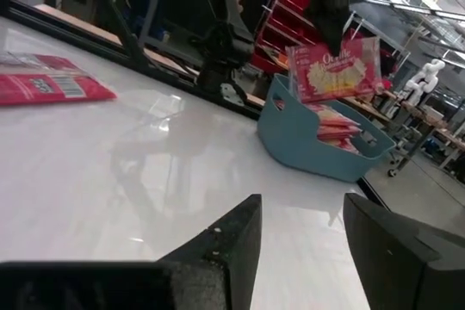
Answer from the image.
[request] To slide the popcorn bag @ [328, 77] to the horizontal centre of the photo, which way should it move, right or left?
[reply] Left.
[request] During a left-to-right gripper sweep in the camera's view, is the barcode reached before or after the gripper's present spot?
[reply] Before.
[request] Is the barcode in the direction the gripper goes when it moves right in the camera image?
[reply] No.
